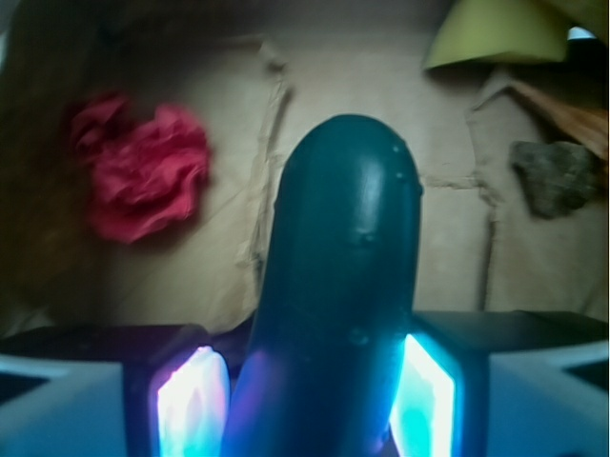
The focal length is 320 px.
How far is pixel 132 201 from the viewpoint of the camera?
4.81 inches

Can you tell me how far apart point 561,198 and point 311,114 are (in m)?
0.121

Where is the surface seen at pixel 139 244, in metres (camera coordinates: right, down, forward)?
(-0.074, 0.005, 0.153)

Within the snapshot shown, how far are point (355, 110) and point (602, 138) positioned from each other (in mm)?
108

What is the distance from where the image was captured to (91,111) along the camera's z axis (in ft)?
0.359

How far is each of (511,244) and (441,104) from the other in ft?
0.250

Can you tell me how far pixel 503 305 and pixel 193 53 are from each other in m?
0.197

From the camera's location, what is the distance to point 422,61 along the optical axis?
15.3cm

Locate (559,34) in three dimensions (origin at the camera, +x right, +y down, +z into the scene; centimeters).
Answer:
(12.2, -9.0, 12.4)

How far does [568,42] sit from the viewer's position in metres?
0.129

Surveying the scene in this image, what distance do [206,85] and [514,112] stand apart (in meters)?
0.155

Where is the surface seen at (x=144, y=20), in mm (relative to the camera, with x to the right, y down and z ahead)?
(-72, -105, 147)

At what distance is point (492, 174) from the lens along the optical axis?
14.7 centimetres

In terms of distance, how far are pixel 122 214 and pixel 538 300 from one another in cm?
19.3

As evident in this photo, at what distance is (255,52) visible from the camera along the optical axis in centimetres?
15.6

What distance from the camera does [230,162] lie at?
6.03 inches

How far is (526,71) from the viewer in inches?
5.84

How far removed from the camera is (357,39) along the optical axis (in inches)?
6.12
